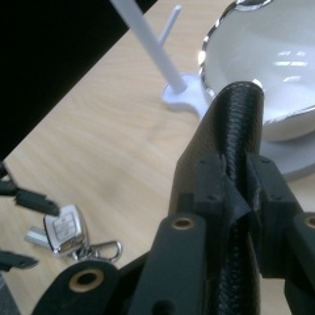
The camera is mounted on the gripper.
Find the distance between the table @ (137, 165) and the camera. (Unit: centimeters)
About 37 centimeters.
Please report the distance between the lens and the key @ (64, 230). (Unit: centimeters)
About 34 centimeters.
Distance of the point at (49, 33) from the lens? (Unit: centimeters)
About 91 centimeters.
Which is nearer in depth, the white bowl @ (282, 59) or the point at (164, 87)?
The white bowl @ (282, 59).
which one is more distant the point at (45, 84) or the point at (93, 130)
The point at (45, 84).
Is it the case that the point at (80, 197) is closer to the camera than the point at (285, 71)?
No.
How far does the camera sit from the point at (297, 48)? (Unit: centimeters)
About 23 centimeters.
